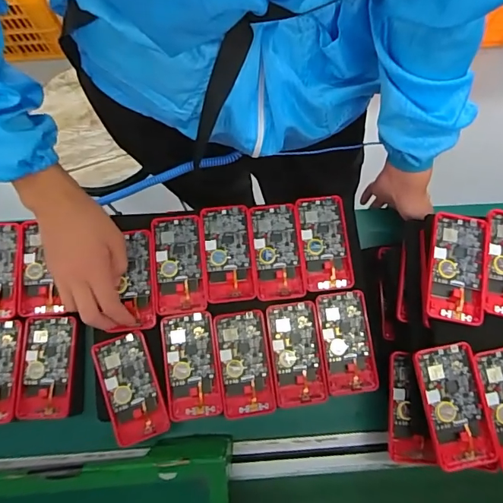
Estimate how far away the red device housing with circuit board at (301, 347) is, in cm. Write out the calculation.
Endpoints: (290, 302), (303, 406)
Actual size ≈ 12.9 cm
Size in the image = √((303 - 290)² + (406 - 302)²) = 105 px
Focal length ≈ 430 px
Depth = focal length · actual size / size in the image = 430 · 12.9 / 105 = 52.8 cm
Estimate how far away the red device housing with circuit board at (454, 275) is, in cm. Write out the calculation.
Endpoints: (457, 214), (453, 322)
Actual size ≈ 12.3 cm
Size in the image = √((457 - 453)² + (322 - 214)²) = 108 px
Depth = focal length · actual size / size in the image = 430 · 12.3 / 108 = 49.0 cm
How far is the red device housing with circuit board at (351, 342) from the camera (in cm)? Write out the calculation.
Endpoints: (339, 292), (355, 394)
Actual size ≈ 13.0 cm
Size in the image = √((355 - 339)² + (394 - 292)²) = 103 px
Depth = focal length · actual size / size in the image = 430 · 13.0 / 103 = 54.3 cm
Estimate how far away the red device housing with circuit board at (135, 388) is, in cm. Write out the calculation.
Endpoints: (114, 336), (147, 440)
Actual size ≈ 12.9 cm
Size in the image = √((147 - 114)² + (440 - 336)²) = 109 px
Depth = focal length · actual size / size in the image = 430 · 12.9 / 109 = 50.9 cm
